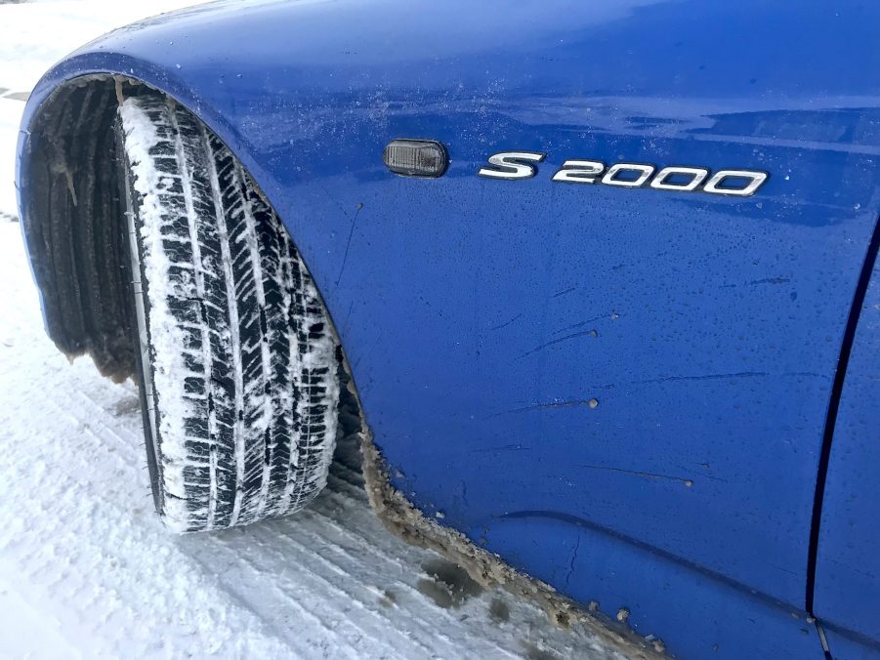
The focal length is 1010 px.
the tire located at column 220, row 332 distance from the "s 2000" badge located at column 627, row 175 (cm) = 50.8
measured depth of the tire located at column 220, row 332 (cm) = 112.8
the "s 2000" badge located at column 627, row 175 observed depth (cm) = 85.3
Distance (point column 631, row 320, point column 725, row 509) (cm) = 18.3
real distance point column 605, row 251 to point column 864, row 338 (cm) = 22.3
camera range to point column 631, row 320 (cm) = 88.1
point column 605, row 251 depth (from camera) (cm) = 88.0
